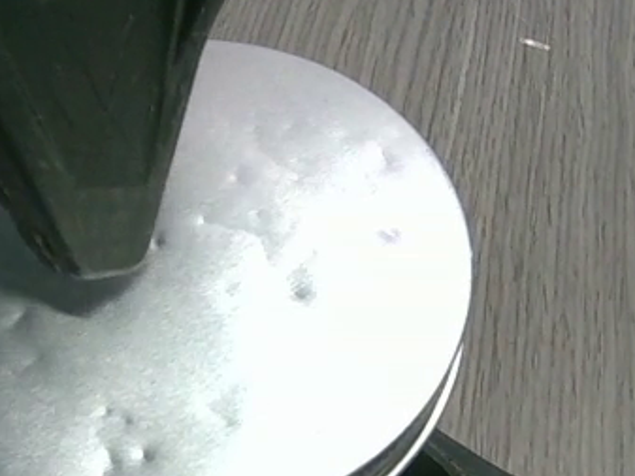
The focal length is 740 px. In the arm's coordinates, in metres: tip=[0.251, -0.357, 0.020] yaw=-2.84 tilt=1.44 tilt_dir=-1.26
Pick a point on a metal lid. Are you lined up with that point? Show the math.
Metal lid: at (200, 394)
Going straight down, the gripper lands at: (192, 431)
Offset right in the picture ≈ 0.005 m
Offset up in the picture ≈ -0.022 m, ignoring height (the point only appears above the landing spot because of the viewpoint)
Picture right, in the arm's axes = (cos(yaw), sin(yaw)) = (cos(-2.84), sin(-2.84)) = (-0.955, -0.297)
Picture up, in the arm's axes = (-sin(yaw), cos(yaw)) = (0.297, -0.955)
Move = offset right × picture right + offset up × picture up = 0.005 × (-0.955, -0.297) + (-0.022) × (0.297, -0.955) = (-0.011, 0.020) m
Target = tip + move = (0.251, -0.357) + (-0.011, 0.020) = (0.240, -0.337) m
Length of the move = √((-0.011)² + 0.020²) = 0.023 m
Lined up (within 0.02 m)? 0.023 ≥ 0.02, so no
